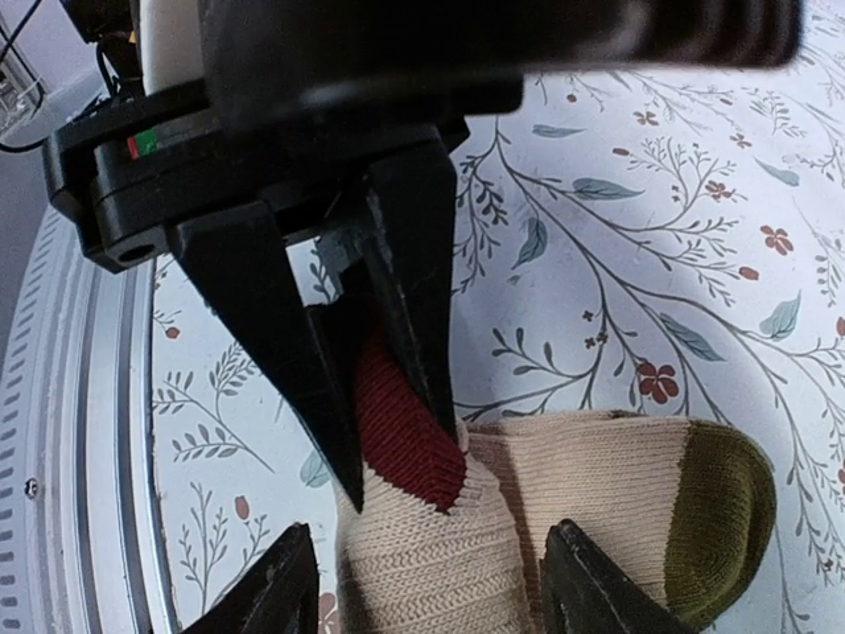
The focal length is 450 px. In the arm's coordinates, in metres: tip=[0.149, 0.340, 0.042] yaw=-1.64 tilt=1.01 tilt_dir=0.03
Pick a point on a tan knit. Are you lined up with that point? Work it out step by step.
Tan knit: at (424, 571)
Where the gripper would land if lowered straight down: (430, 544)
Error right in the picture ~ -0.001 m
Error up in the picture ~ -0.006 m
Picture right, in the arm's axes = (cos(yaw), sin(yaw)) = (cos(-1.64), sin(-1.64)) = (-0.069, -0.998)
Picture up, in the arm's axes = (-sin(yaw), cos(yaw)) = (0.998, -0.069)
Move = error right * picture right + error up * picture up = -0.001 * (-0.069, -0.998) + (-0.006) * (0.998, -0.069) = (-0.006, 0.001) m
Goal = tip + move = (0.149, 0.340) + (-0.006, 0.001) = (0.143, 0.341) m
Distance to move = sqrt((-0.006)**2 + 0.001**2) = 0.006 m
Lined up (within 0.02 m)? 0.006 < 0.02, so yes
